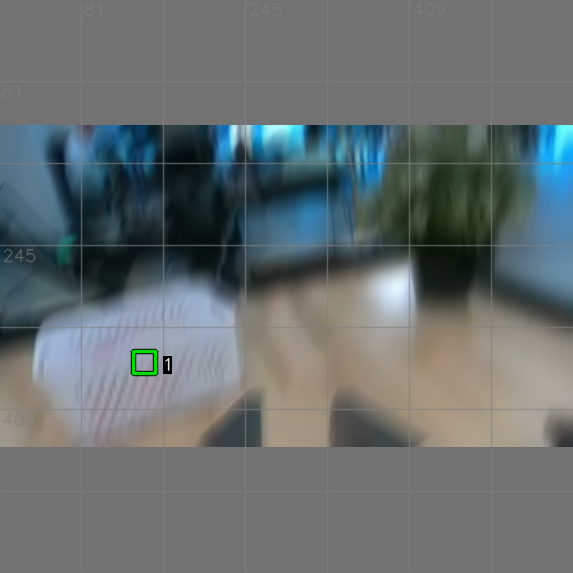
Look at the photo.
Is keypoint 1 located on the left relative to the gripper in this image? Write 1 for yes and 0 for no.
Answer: 1
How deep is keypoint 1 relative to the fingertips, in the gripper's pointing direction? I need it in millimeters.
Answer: 265 millimetres
